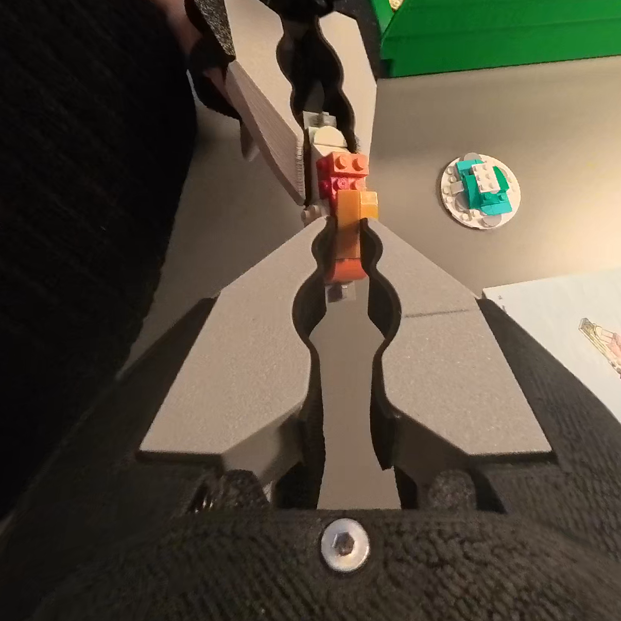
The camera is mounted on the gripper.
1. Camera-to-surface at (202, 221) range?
0.303 metres
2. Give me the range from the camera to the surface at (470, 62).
0.315 metres
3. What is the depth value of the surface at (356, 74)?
0.178 metres
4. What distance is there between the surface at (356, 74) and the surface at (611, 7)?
0.253 metres
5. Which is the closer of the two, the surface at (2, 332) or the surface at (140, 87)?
The surface at (2, 332)
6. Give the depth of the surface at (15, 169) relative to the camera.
0.153 metres
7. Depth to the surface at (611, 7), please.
0.265 metres
